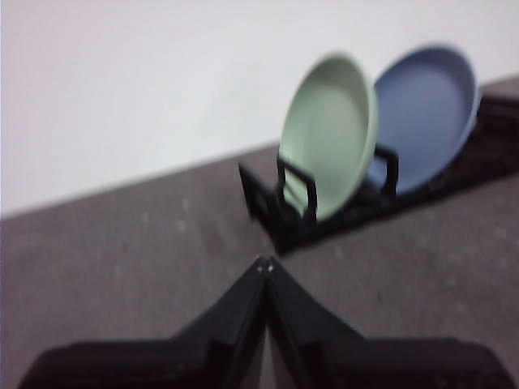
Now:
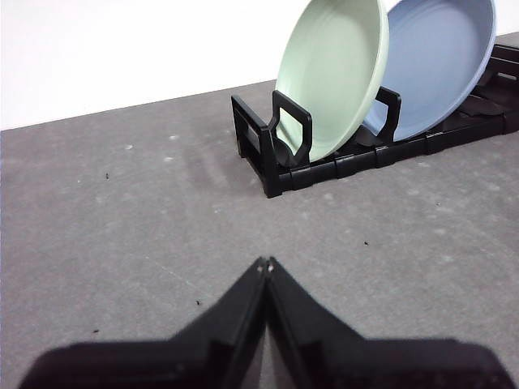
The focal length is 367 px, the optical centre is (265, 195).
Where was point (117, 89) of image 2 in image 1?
[132, 163]
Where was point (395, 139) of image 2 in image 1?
[398, 193]
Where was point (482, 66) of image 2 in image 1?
[471, 118]
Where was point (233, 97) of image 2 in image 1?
[240, 164]
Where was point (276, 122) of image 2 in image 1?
[281, 185]
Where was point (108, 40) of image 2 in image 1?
[124, 121]
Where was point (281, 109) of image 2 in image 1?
[287, 172]
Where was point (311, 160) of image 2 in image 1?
[318, 217]
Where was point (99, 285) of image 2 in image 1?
hidden
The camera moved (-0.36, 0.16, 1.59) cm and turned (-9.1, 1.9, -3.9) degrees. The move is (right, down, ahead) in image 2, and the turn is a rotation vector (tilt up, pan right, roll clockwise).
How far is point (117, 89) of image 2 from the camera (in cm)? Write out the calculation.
In image 1: (132, 163)
Lens distortion: small
With the camera's turn undone = (132, 163) rotated by (9.1, -1.9, 3.9) degrees = (119, 92)
Parallax in y = 92 − 89 = 3 px, too small to triangulate
Depth by eye ≈ 67.2 cm
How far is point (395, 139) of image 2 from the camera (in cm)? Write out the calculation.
In image 1: (398, 193)
Lens distortion: small
With the camera's turn undone = (398, 193) rotated by (9.1, -1.9, 3.9) degrees = (388, 143)
Parallax in x = 388 − 395 = -7 px, too small to triangulate
Depth by eye ≈ 41.2 cm
